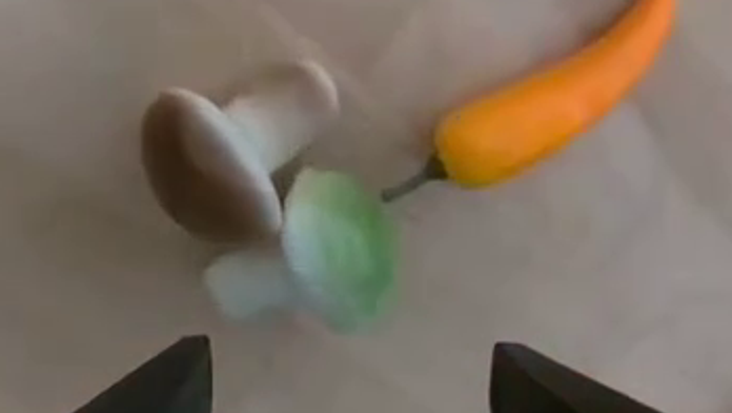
depth order the surface at 5,296 vs the surface at 373,386 - farther: The surface at 373,386
the surface at 474,106 depth (from camera): 12.0 cm
the surface at 341,264 depth value: 10.9 cm
camera range to the surface at 209,321: 12.9 cm
the surface at 655,138 camera distance: 13.9 cm
lens-to-surface at 200,49 distance: 11.4 cm
d(the surface at 474,106, the surface at 200,49): 4.7 cm
3D dist the surface at 209,321 to the surface at 341,264: 3.6 cm
